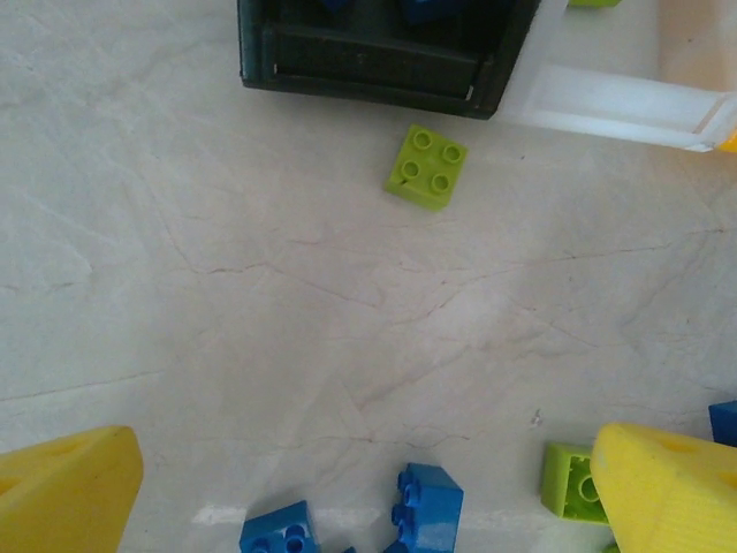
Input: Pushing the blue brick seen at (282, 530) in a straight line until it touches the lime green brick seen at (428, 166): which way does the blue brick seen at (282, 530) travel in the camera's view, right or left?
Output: Right.
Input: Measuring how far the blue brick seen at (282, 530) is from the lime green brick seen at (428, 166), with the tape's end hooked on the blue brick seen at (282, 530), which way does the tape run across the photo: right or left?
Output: Right.
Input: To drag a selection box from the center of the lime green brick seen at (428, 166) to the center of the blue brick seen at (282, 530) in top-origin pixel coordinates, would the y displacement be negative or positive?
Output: Positive.
